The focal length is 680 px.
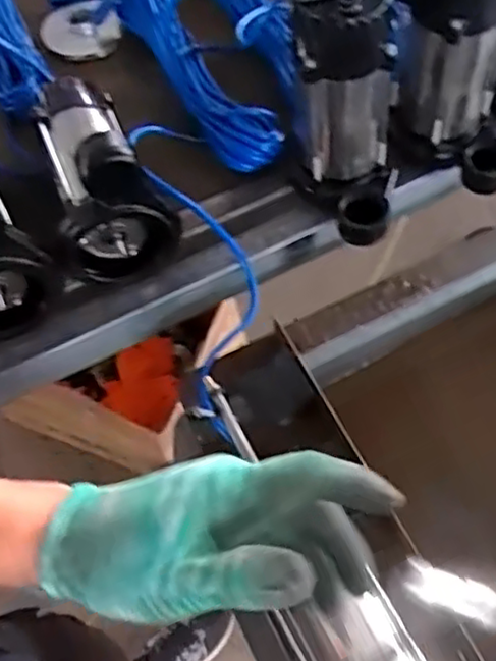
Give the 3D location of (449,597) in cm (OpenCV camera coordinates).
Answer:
(8.6, 11.3, 27.9)

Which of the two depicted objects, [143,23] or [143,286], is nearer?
[143,286]

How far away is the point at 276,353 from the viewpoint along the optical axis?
669 millimetres

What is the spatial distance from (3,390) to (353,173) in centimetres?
44.3

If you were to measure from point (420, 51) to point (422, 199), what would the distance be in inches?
6.97

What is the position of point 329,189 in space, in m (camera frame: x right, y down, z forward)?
(0.092, -0.155, 0.760)

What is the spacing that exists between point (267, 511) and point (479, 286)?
519 mm

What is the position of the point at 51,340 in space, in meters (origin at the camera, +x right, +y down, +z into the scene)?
(-0.204, 0.012, 0.733)

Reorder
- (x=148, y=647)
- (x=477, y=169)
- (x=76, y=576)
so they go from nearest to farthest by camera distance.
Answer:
(x=76, y=576)
(x=477, y=169)
(x=148, y=647)

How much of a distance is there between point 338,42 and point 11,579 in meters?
0.497

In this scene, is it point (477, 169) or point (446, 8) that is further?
point (477, 169)

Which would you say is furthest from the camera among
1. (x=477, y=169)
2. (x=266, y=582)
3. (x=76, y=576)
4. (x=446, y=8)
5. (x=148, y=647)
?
(x=148, y=647)

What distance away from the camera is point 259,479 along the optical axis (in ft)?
1.045

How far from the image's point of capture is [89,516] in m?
0.332

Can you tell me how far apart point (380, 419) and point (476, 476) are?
0.143 m

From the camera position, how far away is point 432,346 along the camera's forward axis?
0.859 m

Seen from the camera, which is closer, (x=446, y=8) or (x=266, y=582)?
(x=266, y=582)

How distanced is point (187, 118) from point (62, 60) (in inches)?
7.30

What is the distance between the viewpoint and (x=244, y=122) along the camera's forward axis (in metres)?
0.779

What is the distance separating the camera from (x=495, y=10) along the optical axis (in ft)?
2.063

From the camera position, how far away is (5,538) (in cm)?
33.5

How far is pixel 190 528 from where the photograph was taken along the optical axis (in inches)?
12.40

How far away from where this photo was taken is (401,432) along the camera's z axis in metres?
0.884
